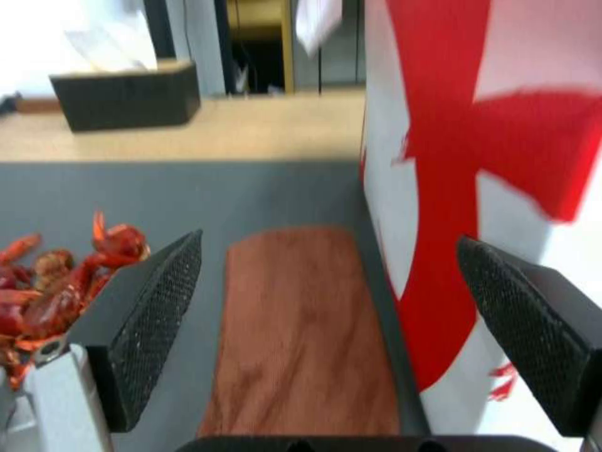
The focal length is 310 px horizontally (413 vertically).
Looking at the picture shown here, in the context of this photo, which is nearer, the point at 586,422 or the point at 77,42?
the point at 586,422

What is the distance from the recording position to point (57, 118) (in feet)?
2.071

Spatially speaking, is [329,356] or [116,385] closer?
[116,385]

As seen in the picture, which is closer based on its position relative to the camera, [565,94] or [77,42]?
[565,94]

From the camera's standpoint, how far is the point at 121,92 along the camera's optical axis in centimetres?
53.9

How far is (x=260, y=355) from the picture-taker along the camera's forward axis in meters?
0.197

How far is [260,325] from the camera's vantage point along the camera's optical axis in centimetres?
21.2

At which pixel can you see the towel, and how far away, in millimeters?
(301, 326), 216 millimeters

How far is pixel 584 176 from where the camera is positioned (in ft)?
0.285

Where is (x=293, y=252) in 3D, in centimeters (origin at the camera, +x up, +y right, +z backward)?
(-1.5, -0.8, -27.0)

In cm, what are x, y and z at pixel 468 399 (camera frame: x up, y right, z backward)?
(-6.0, 7.8, -14.2)

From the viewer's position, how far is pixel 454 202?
0.465ft

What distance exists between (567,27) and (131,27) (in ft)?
1.996

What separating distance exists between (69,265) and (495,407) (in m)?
0.354

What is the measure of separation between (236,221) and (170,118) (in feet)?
1.029

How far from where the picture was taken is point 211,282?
0.281 meters

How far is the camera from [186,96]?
1.850 ft

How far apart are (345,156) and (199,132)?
0.871 feet
